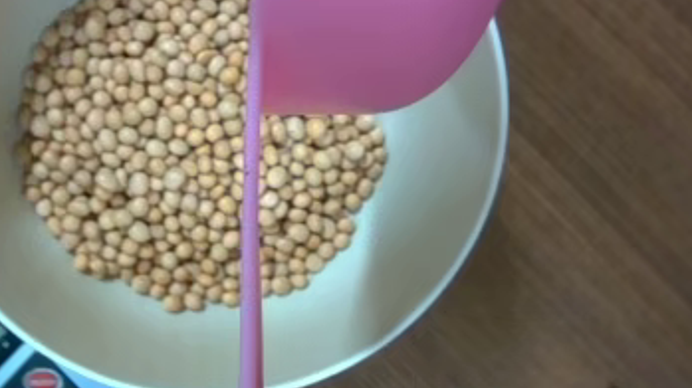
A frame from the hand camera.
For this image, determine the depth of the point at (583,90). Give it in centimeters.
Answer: Approx. 31 centimeters
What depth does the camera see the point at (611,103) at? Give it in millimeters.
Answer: Approx. 312 millimeters
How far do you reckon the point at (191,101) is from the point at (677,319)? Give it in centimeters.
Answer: Approx. 23 centimeters
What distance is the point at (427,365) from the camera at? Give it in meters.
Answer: Approx. 0.28 meters
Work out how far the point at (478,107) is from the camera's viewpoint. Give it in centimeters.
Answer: Approx. 19 centimeters
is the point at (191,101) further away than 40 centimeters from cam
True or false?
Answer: False
